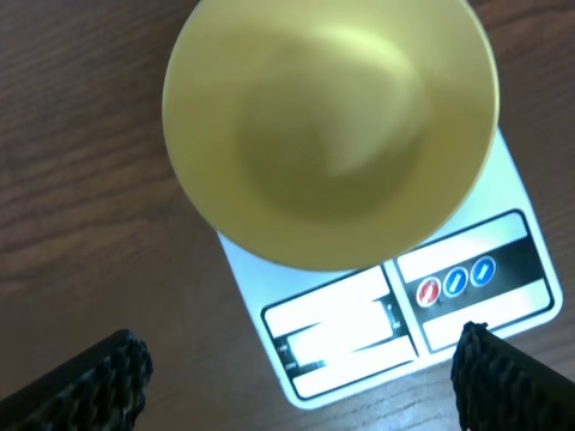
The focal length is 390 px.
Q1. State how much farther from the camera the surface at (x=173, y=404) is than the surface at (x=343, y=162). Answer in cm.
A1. Something like 5.0 cm.

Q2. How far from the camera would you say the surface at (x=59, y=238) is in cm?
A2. It's 24.0 cm away.

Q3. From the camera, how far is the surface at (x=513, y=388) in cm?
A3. About 7.2 cm.

